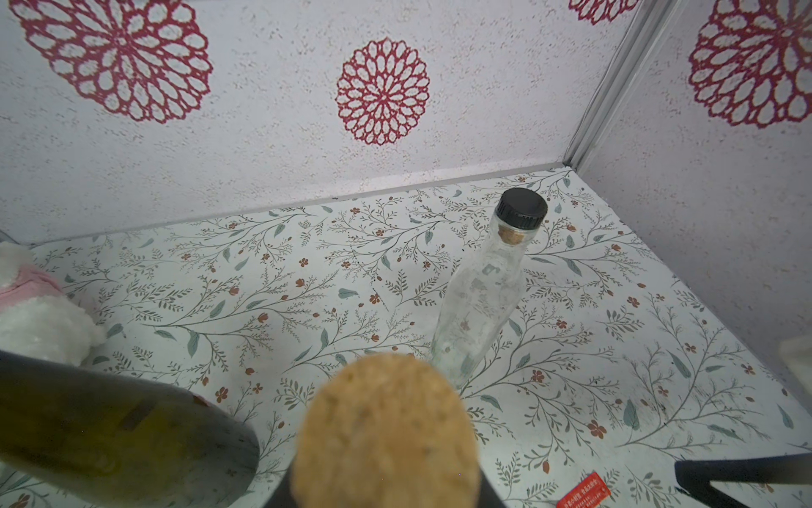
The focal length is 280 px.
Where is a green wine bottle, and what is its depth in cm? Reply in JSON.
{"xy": [128, 441], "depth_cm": 17.2}
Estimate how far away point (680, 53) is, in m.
0.450
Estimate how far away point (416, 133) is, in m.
0.574
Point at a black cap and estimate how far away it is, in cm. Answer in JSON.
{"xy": [522, 207], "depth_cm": 19.0}
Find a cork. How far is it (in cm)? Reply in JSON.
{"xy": [351, 464], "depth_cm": 6.1}
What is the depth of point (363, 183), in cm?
62.5
